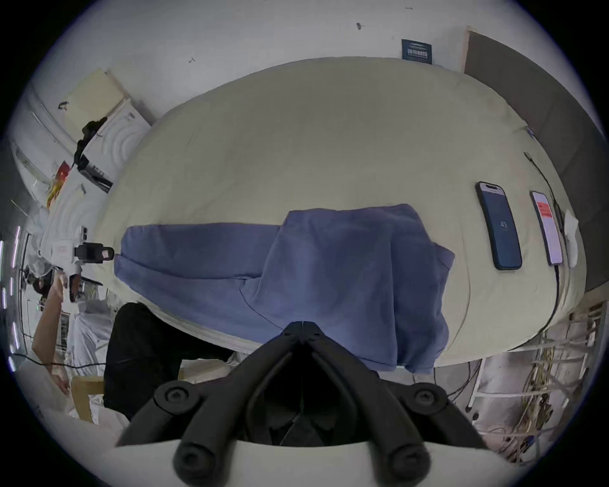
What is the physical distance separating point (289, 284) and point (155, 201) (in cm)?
43.5

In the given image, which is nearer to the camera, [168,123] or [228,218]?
[228,218]

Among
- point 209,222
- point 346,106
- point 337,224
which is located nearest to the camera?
point 337,224

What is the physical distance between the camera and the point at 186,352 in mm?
358

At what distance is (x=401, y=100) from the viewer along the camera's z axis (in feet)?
0.991

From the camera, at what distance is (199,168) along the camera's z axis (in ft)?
1.144

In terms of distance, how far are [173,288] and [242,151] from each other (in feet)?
0.965

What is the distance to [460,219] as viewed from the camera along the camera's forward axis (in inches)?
7.66

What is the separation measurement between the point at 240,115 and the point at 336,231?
0.451 metres

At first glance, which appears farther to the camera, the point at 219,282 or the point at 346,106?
the point at 346,106

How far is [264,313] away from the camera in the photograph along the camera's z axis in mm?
206

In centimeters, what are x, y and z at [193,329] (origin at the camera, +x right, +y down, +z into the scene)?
(-21.0, 16.0, 27.3)

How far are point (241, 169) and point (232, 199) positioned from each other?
0.069 metres

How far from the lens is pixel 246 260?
238 mm

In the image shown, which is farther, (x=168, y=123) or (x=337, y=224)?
(x=168, y=123)

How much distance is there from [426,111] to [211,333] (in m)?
0.626

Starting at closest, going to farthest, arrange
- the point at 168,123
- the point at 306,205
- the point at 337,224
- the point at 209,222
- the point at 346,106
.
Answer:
the point at 337,224, the point at 306,205, the point at 209,222, the point at 346,106, the point at 168,123

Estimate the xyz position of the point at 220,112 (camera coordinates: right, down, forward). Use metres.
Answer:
(-0.286, -0.448, 0.463)

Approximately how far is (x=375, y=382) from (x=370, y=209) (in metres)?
0.210

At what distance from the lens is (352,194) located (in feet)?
0.795

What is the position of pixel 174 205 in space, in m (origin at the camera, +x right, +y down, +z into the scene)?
(-0.286, -0.084, 0.326)

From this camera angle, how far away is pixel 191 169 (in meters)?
0.356

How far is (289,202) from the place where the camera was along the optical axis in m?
0.259
